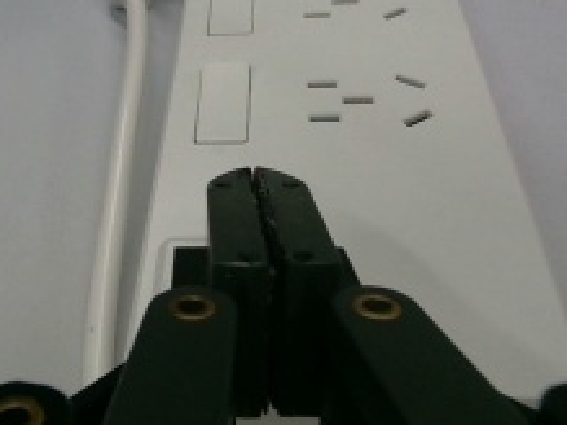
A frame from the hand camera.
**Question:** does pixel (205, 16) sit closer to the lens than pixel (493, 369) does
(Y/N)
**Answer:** N

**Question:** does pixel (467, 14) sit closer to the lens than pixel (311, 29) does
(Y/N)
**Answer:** N

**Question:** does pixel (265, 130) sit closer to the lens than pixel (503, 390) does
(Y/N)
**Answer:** N

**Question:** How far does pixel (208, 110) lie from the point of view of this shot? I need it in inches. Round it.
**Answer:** 6

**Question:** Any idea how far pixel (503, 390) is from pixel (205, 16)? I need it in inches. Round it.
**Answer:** 5

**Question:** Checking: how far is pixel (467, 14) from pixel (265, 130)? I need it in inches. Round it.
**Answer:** 4

